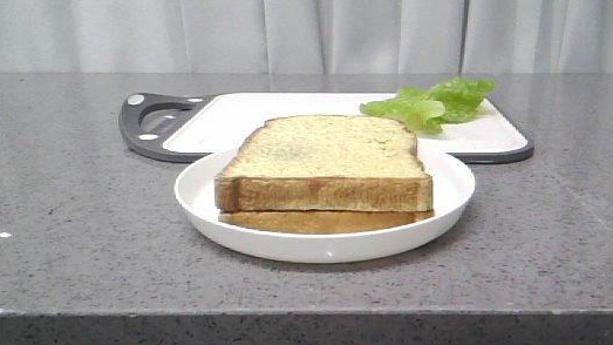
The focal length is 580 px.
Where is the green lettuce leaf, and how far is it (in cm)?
(455, 99), 54.7 cm
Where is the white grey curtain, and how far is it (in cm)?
(41, 13), 81.9 cm
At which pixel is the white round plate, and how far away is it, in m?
(195, 178), 0.377 m
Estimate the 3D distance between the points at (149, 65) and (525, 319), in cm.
76.5
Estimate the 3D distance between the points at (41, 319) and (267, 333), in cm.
10.1
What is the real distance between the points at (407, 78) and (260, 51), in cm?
21.6
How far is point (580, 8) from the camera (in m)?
0.804
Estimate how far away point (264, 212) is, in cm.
30.6
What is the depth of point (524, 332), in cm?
26.3
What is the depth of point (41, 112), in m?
0.872
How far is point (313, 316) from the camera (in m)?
0.261
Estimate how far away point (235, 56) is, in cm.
83.4
